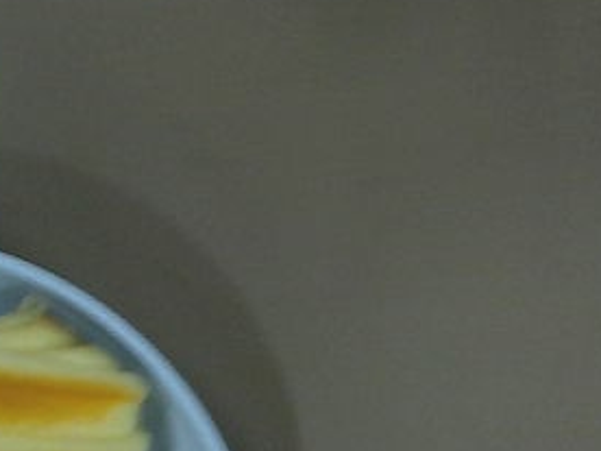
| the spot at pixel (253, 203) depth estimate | 0.276 meters. |
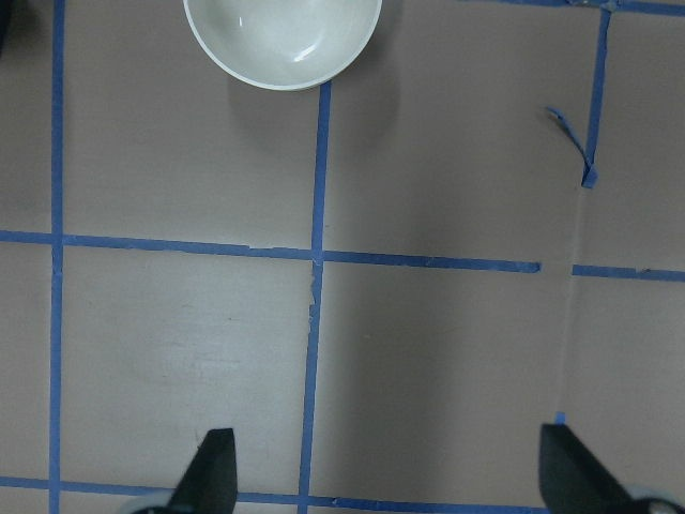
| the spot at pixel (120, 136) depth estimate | 0.445 meters. |
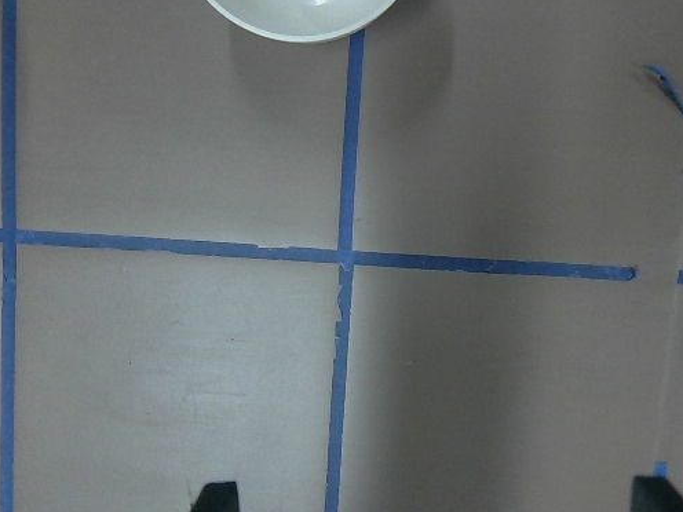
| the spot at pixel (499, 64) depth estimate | 0.433 meters. |
